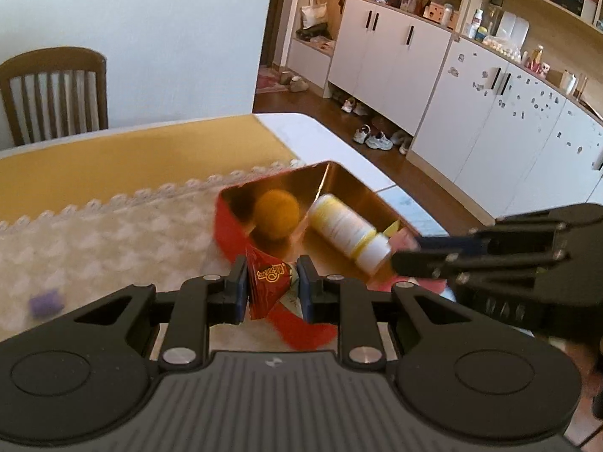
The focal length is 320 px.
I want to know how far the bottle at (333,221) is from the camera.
0.351m
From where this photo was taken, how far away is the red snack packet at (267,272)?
0.130m
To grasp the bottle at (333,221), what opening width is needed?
0.046m
